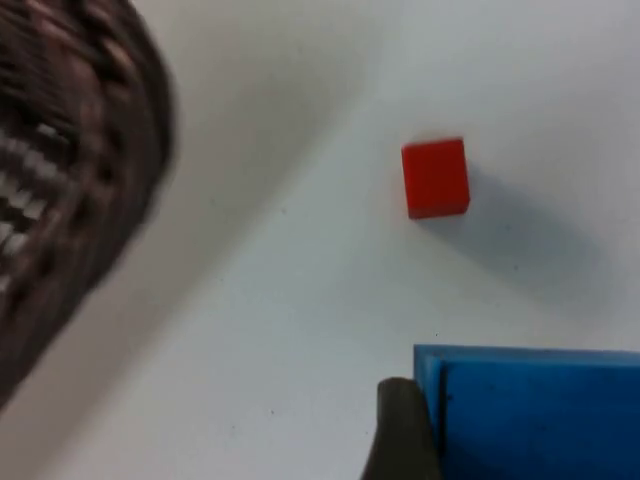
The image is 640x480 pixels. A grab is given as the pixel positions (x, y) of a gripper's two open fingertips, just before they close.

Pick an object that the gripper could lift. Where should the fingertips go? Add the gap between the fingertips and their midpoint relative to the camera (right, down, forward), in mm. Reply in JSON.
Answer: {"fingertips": [[380, 189], [486, 180]], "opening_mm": 51, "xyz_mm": [56, -36, 300]}

